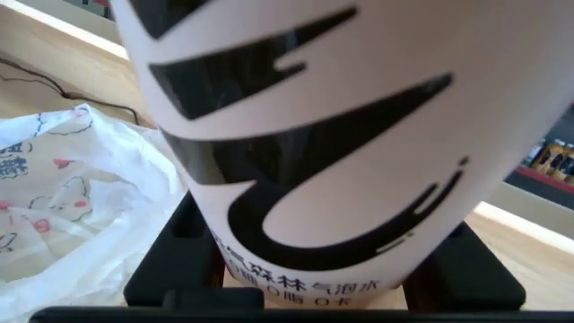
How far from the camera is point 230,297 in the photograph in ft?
0.211

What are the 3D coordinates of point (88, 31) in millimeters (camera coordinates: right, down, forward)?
(-340, -225, 503)

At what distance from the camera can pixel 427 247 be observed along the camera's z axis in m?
0.066

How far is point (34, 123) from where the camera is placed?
346 mm

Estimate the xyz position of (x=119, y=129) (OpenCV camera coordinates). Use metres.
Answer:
(-0.220, -0.043, 0.388)

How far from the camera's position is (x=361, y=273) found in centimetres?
6.7

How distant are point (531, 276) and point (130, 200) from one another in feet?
1.965

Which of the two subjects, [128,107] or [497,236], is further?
[128,107]

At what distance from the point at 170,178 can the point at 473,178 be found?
1.129ft

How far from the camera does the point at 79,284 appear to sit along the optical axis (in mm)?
234

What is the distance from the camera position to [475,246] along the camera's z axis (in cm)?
7.9

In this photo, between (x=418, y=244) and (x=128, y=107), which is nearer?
(x=418, y=244)

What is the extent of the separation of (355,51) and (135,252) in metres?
0.290

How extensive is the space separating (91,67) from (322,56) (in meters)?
0.759

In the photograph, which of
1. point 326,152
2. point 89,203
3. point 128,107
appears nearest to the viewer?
point 326,152

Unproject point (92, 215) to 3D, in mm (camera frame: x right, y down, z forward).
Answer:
(-238, 66, 362)

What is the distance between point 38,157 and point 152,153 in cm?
13.5

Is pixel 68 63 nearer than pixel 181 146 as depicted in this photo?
No

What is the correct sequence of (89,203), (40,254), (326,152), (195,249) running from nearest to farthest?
(326,152) → (195,249) → (40,254) → (89,203)

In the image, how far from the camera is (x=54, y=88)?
0.643 metres

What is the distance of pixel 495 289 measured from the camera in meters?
0.068

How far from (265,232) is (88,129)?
41.3cm

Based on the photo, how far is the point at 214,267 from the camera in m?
0.078
